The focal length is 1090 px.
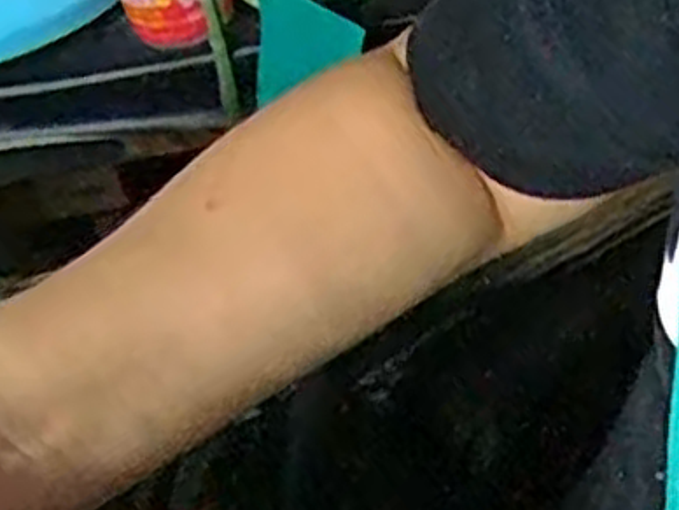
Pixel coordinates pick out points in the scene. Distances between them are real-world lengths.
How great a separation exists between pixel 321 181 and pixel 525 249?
0.297 ft

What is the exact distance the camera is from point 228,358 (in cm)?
32.0

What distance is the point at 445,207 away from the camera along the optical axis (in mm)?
365

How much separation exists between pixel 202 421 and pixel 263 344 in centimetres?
2.8

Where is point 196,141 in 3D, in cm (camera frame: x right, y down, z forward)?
(-8.9, -7.2, 69.3)

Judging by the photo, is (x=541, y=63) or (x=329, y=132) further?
(x=329, y=132)

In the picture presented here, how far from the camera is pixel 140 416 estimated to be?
11.98 inches

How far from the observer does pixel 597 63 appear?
299 millimetres

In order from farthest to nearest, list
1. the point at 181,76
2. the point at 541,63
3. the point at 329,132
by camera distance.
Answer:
1. the point at 181,76
2. the point at 329,132
3. the point at 541,63

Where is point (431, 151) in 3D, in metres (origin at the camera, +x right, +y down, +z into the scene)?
(0.031, -0.035, 0.365)

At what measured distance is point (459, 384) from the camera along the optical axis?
15.23 inches

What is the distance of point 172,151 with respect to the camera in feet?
2.272

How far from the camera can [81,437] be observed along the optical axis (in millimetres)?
294

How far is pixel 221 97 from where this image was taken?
64.2cm

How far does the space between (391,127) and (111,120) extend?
1.134 feet

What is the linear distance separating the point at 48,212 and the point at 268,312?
378 millimetres

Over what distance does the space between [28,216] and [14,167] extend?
3.0cm

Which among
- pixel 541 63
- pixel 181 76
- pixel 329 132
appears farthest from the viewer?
pixel 181 76

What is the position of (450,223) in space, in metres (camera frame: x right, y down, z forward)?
(0.037, -0.011, 0.365)

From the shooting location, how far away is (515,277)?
0.390m

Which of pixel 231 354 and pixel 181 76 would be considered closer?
pixel 231 354

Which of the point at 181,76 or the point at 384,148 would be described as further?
the point at 181,76
